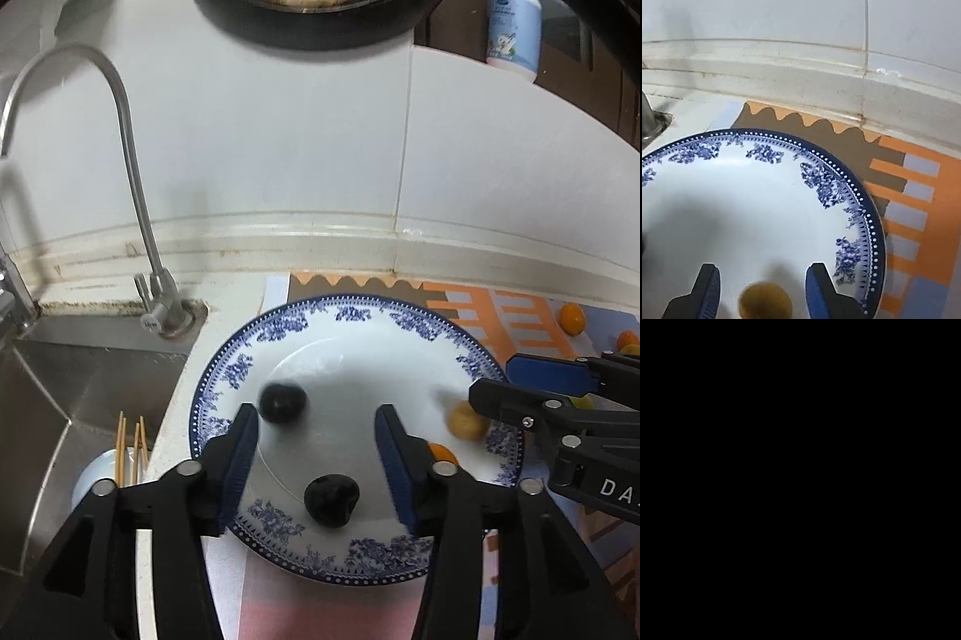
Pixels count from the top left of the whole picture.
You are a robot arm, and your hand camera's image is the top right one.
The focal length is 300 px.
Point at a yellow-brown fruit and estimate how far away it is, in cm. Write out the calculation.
Position in the image: (764, 305)
Edges: (737, 307), (792, 307)
Size in the image = 792 - 737 = 55 px
Physical size ~ 2.8 cm
Distance = focal length * physical size / size in the image = 300 * 2.8 / 55 = 15.3 cm
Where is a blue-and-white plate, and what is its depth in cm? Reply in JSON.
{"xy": [739, 153], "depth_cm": 23.6}
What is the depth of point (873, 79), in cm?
22.6
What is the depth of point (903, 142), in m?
0.220
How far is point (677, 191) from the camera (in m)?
0.225
